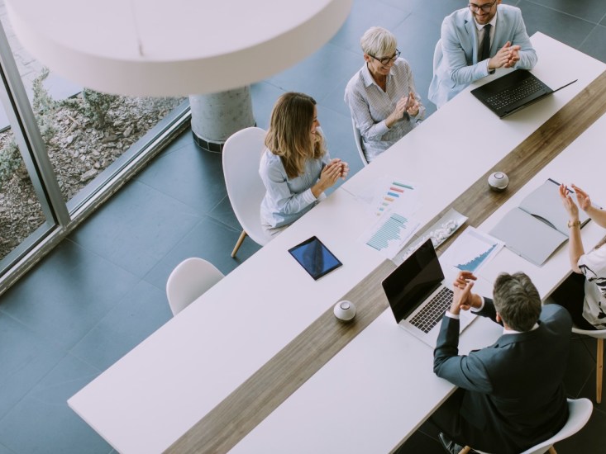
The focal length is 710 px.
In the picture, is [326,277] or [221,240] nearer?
[326,277]

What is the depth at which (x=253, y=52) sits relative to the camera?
1.42 m

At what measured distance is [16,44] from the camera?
4062 mm

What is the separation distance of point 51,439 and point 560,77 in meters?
3.70

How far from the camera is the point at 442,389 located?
3.09m

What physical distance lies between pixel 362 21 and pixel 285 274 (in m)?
3.40

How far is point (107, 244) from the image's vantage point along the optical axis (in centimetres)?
477

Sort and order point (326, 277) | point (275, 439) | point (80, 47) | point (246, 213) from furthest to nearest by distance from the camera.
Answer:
point (246, 213) > point (326, 277) > point (275, 439) > point (80, 47)

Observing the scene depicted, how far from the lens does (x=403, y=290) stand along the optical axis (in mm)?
3270

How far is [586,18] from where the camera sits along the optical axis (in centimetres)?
614

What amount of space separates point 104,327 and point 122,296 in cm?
23

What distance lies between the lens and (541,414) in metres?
3.08

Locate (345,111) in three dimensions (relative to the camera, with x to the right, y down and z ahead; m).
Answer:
(0.33, -0.90, 5.50)

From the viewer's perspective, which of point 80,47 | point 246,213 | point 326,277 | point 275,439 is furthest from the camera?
point 246,213

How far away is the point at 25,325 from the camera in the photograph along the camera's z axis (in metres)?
4.39

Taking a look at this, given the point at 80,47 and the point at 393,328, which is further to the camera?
the point at 393,328

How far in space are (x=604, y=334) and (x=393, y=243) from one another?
3.87 feet

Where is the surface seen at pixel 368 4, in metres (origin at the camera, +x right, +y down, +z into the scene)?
(0.58, -1.99, 6.29)

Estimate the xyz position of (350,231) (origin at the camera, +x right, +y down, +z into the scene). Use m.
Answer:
(0.25, 0.02, 3.65)

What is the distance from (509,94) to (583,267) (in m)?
1.32

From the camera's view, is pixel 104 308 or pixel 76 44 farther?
pixel 104 308

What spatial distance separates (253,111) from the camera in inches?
217

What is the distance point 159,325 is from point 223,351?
1254 millimetres
